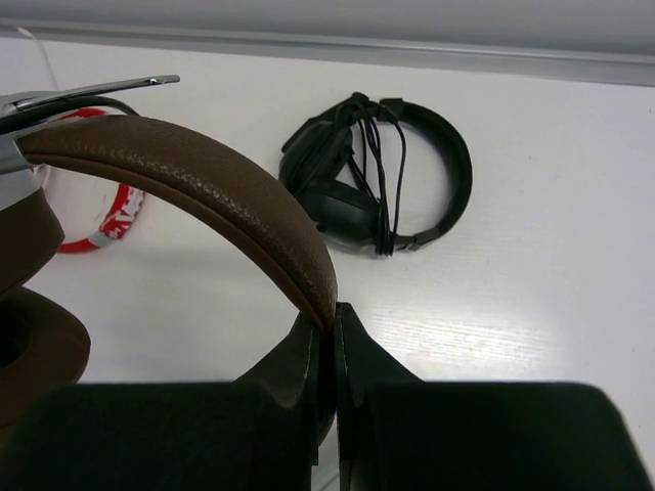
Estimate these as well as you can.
**What's the camera depth reading for the point at [46, 338]? Measure in millimetres.**
Roughly 164 millimetres.

**what depth is the point at [151, 287] at
Measure in millimetres.**
I'd say 428 millimetres.

**Report the depth value at the point at [105, 288]. Measure in millimetres.**
Roughly 429 millimetres.

**Using depth, how far is the point at [463, 330] from the point at [542, 194]? Measure in millimetres.**
That's roughly 173 millimetres.

**Please give distance of the point at [272, 140] from the point at [151, 287]. Measure in millimetres.**
That's roughly 209 millimetres.

**is the point at [580, 89] closer than 1000 millimetres to the camera**
yes

**How far back from the lens is the point at [463, 330]? Measure in millimetres.**
Looks like 409 millimetres.

